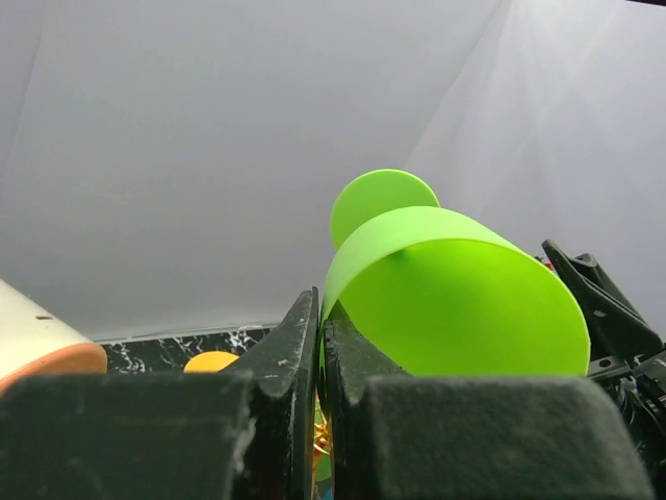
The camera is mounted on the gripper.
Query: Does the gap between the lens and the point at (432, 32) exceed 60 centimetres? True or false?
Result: True
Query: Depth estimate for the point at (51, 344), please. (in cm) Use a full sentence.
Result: The point at (51, 344) appears at a camera distance of 41.5 centimetres.
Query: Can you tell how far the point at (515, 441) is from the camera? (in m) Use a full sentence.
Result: Relative to the camera, the point at (515, 441) sits at a depth of 0.030 metres.
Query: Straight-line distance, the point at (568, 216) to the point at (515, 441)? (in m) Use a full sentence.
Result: distance from the point at (568, 216) to the point at (515, 441) is roughly 0.832 metres
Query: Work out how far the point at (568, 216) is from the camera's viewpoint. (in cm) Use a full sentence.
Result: In camera coordinates, the point at (568, 216) has a depth of 73.8 centimetres.
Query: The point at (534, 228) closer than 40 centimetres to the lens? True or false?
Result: False
